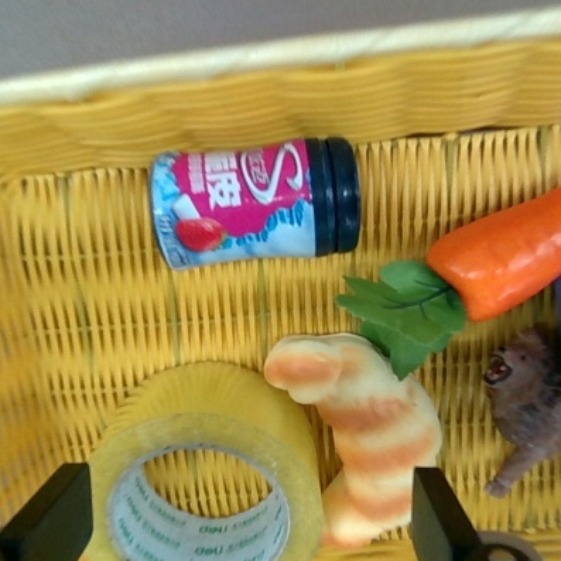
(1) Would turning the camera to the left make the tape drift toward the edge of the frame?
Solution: no
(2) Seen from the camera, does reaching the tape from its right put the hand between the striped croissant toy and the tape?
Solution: yes
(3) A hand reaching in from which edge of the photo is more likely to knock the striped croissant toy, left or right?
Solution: right
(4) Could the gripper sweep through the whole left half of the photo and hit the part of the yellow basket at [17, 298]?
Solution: yes
